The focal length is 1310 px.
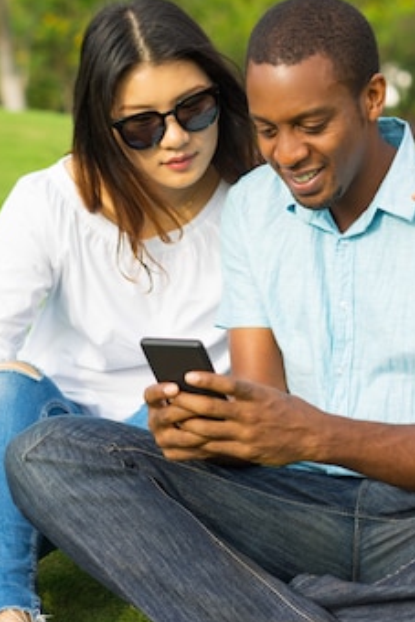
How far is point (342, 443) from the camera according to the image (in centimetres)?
290

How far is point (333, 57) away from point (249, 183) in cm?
54

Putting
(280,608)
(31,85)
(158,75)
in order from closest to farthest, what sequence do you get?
(280,608) → (158,75) → (31,85)

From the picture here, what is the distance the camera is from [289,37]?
3171mm

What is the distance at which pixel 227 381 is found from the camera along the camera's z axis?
2.83m

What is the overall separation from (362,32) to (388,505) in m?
1.17

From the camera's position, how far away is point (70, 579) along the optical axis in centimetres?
395

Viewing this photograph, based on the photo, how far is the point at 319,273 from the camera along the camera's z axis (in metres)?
3.36

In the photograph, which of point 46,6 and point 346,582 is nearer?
point 346,582

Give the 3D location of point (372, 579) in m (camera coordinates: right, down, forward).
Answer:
(0.40, 0.66, 3.24)

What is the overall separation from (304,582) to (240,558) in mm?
172

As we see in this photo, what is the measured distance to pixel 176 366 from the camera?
2.91m

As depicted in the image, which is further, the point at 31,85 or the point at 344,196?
the point at 31,85

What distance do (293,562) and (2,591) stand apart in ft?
2.36

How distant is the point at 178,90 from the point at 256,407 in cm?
117

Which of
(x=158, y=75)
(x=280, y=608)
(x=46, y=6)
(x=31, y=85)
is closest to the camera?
(x=280, y=608)

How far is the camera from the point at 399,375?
10.6ft

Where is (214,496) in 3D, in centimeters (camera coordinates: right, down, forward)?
(2, 45, 322)

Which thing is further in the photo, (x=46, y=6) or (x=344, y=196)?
(x=46, y=6)

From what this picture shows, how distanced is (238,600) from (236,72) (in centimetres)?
159

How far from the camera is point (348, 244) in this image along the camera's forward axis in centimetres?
333

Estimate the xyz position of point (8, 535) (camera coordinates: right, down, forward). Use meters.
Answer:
(-0.50, 0.56, 3.32)

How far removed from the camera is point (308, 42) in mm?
3161
